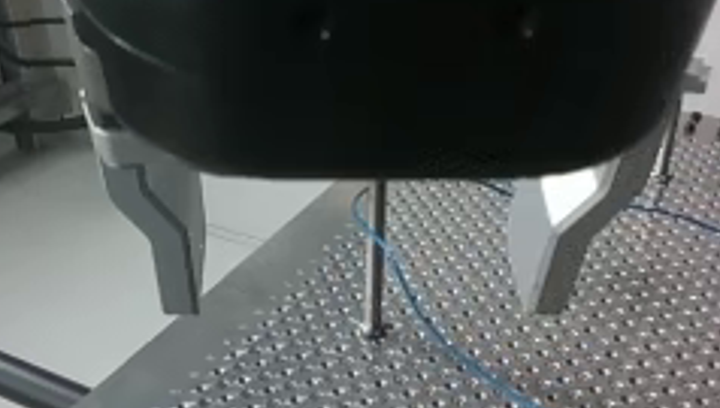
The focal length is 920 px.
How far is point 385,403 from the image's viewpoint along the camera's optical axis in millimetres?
574

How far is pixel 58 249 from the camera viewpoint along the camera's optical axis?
199.5 cm

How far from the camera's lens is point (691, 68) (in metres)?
0.76

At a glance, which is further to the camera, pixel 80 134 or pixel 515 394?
pixel 80 134

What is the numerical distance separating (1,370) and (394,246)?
1.029 feet

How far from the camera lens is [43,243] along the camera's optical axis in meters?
2.01

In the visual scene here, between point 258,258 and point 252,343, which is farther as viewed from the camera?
point 258,258

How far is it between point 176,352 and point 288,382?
84 mm

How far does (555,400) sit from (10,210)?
1.83 m

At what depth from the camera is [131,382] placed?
588mm

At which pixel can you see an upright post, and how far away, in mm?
[379,258], 608 mm

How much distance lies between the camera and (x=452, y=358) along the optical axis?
0.62m

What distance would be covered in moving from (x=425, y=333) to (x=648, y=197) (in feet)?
0.93

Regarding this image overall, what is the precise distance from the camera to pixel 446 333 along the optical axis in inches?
25.16

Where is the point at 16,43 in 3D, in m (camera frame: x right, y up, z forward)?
(-0.855, 0.400, 2.262)

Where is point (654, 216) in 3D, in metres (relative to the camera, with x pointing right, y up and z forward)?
(0.243, -0.011, 0.783)

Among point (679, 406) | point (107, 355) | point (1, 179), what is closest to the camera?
point (679, 406)

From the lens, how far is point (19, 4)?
7.315ft
